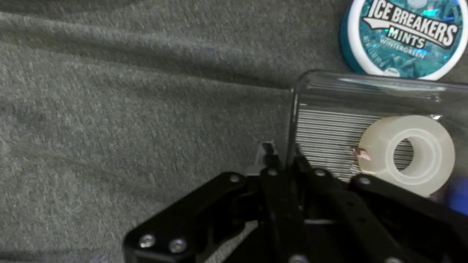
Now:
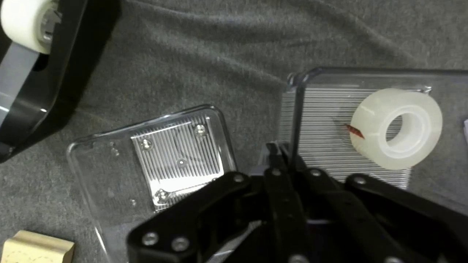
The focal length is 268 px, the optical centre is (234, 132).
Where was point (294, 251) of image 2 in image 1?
on the gripper
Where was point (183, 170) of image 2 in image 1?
out of view
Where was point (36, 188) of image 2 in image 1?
out of view
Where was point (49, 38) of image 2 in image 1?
out of view
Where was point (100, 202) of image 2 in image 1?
out of view
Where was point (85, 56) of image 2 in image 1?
out of view
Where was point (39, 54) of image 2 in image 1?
out of view
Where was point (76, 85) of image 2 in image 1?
out of view
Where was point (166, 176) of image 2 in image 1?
out of view
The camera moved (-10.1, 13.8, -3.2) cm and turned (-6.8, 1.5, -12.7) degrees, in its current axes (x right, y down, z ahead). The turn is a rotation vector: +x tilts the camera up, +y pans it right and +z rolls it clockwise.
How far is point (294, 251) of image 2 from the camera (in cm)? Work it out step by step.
Match in image 1: it moves with the camera, so can't triangulate
Depth ≈ 7.2 cm
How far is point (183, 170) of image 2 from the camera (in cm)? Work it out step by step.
Match in image 1: out of view, so can't triangulate
Depth ≈ 25.9 cm
